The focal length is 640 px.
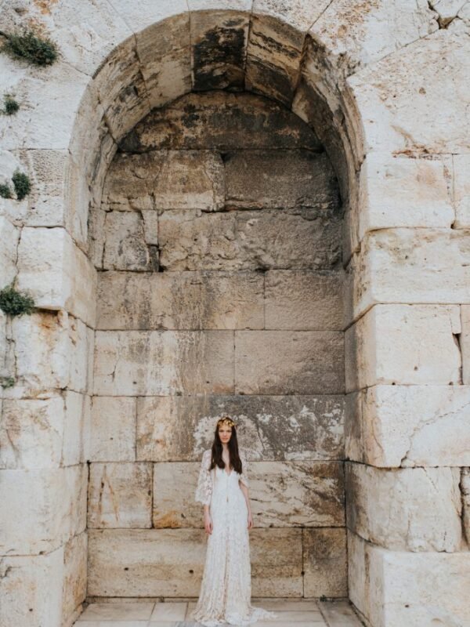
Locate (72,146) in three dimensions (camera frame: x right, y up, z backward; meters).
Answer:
(-1.35, 1.39, -5.32)

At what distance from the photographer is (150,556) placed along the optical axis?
233 inches

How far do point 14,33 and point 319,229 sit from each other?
327 cm

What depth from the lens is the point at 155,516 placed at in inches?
235

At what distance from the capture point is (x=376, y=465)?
15.8ft

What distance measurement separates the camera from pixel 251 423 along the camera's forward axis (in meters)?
6.11

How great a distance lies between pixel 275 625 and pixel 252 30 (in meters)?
5.09

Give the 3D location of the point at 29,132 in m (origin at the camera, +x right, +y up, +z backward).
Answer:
(-1.69, 1.49, -5.23)

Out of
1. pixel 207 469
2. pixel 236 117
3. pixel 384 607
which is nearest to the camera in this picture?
pixel 384 607

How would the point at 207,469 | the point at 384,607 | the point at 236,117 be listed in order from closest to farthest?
the point at 384,607 < the point at 207,469 < the point at 236,117

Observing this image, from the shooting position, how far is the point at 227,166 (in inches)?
257

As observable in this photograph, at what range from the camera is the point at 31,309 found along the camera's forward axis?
16.4ft

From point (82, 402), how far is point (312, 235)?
9.05ft

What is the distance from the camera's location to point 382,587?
15.3ft

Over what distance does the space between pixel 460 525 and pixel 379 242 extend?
7.24 ft

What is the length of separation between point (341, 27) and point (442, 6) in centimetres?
84

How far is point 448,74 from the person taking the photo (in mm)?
5215

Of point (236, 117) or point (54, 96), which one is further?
point (236, 117)

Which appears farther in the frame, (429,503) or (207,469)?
(207,469)

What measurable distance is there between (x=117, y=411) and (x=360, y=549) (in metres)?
2.54

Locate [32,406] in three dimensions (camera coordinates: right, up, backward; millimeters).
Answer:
(-1560, -715, -4914)

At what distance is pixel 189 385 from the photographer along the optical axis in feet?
20.3

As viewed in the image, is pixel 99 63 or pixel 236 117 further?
pixel 236 117
